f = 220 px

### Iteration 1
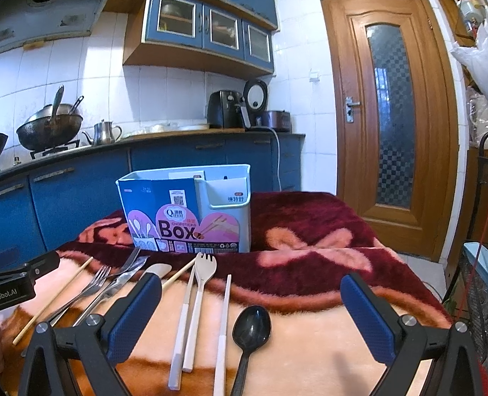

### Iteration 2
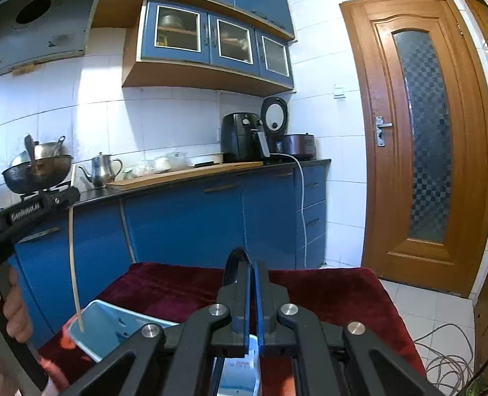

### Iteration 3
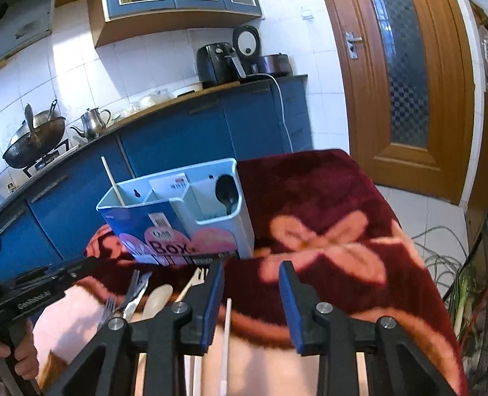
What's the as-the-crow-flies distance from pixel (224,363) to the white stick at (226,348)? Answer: 15mm.
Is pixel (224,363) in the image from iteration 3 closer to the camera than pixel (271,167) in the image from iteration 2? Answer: Yep.
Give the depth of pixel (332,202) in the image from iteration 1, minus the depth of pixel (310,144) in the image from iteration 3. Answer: -1067mm.
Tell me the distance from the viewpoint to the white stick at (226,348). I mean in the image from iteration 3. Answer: 159mm.
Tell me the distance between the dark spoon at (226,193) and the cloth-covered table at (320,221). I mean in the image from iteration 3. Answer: 138mm.
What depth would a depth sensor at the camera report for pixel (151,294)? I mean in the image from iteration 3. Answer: 228mm.
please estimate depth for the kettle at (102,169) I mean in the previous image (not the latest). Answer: 839mm.
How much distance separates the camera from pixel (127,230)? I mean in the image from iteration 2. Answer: 586mm.
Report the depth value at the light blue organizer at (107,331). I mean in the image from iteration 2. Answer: 187mm.
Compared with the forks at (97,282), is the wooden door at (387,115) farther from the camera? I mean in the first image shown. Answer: Yep.
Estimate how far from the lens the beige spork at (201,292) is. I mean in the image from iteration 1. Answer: 196mm.
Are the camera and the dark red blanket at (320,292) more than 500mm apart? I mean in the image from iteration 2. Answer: Nope.
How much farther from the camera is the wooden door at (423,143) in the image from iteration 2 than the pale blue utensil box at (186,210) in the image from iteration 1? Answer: 606mm.
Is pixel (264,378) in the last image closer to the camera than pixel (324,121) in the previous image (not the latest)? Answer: Yep.
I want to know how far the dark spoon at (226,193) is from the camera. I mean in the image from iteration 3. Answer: 256mm.
